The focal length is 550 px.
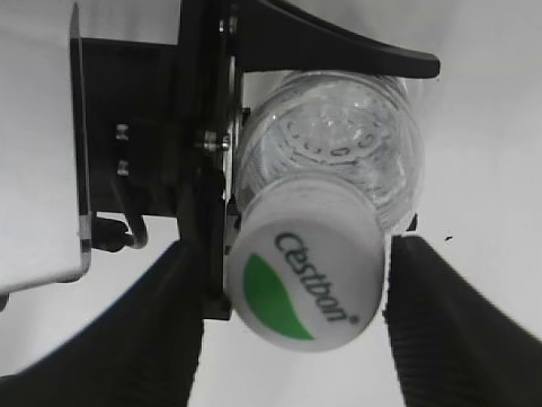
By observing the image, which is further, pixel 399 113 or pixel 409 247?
pixel 399 113

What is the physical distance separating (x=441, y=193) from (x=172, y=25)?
0.522 ft

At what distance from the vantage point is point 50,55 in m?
0.124

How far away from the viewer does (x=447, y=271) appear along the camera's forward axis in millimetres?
100

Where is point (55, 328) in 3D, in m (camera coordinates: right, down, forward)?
(-0.134, 0.077, 0.363)

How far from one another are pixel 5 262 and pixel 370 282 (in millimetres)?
89

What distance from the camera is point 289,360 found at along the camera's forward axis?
0.331 m

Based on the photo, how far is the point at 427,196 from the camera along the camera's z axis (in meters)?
0.274

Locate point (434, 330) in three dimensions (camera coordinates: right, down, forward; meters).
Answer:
(0.026, 0.020, 0.089)

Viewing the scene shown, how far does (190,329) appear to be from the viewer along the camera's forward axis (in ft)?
0.364

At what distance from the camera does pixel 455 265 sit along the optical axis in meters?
0.283

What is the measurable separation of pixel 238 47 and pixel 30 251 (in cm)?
8.9

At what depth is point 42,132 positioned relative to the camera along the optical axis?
0.129m

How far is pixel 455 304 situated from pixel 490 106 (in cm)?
18.8

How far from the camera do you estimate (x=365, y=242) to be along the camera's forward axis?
0.105 metres

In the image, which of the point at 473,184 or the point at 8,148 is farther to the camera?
the point at 473,184

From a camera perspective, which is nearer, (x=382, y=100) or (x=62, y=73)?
(x=62, y=73)

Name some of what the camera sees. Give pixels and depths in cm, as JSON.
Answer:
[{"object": "white cap", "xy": [302, 277], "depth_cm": 10.6}]
